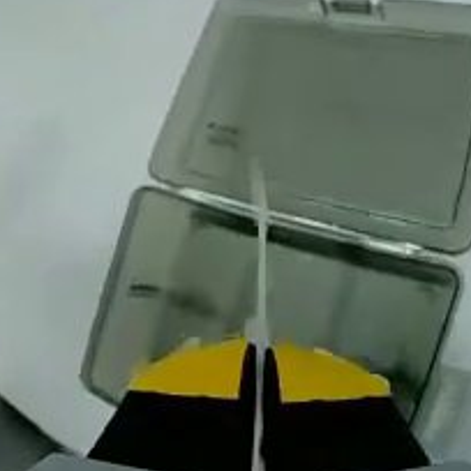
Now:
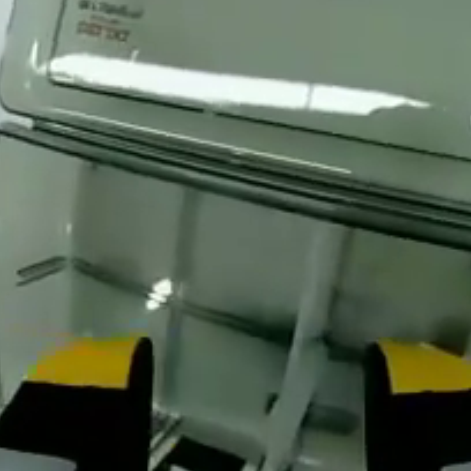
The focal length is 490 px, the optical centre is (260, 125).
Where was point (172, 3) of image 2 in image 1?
[266, 129]
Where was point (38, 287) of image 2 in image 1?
[140, 300]
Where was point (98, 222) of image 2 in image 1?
[191, 266]
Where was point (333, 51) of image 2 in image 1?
[352, 162]
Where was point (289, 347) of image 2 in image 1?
hidden
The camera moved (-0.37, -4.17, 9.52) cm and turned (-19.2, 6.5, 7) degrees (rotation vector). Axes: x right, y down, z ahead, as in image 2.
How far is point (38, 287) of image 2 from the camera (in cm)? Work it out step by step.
In image 1: (140, 300)
Lens distortion: too large to triangulate
Depth ≈ 16.3 cm
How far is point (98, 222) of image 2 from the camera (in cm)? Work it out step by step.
In image 1: (191, 266)
Lens distortion: too large to triangulate
Depth ≈ 17.3 cm
